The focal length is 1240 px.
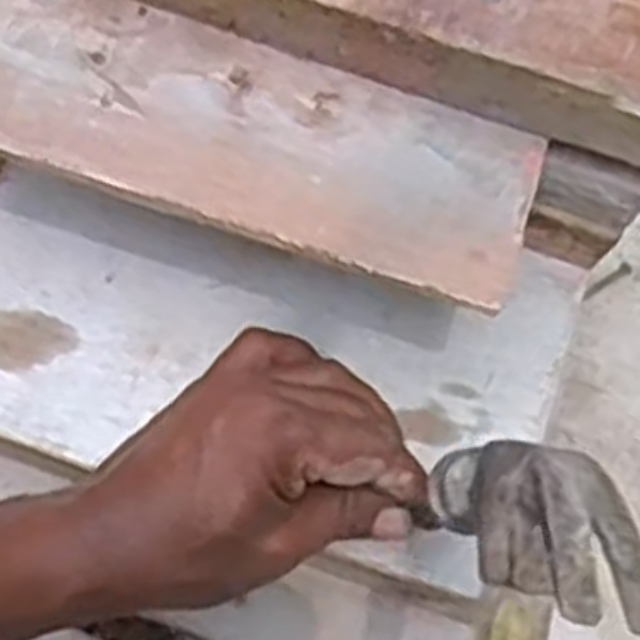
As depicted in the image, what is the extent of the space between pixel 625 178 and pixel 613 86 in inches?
2.19

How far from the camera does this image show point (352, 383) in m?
0.460

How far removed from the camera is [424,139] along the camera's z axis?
0.427 meters

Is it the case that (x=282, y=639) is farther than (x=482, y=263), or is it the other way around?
(x=282, y=639)

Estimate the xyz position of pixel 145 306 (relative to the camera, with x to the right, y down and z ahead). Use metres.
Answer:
(-0.069, -0.005, 0.487)

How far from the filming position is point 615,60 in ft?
1.310

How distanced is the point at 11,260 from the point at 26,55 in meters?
0.097

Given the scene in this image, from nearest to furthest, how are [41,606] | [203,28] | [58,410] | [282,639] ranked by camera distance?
[41,606] < [203,28] < [58,410] < [282,639]

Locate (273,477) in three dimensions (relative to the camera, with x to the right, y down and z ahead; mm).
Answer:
(-15, 52, 407)

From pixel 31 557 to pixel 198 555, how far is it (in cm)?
5.5

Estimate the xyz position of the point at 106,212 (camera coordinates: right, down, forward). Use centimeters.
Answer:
(-8.7, -4.4, 49.7)

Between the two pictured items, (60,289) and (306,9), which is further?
(60,289)

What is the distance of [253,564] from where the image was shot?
16.44 inches

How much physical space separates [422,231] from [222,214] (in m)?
0.067

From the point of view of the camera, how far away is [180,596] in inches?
16.15

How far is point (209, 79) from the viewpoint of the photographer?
42.5 cm

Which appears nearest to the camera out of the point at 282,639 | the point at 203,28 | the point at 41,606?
the point at 41,606

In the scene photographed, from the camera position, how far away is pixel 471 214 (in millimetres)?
421

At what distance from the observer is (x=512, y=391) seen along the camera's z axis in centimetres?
49.0

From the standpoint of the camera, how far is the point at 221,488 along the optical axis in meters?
0.404

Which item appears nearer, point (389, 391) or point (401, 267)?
point (401, 267)

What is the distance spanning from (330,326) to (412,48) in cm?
12.8
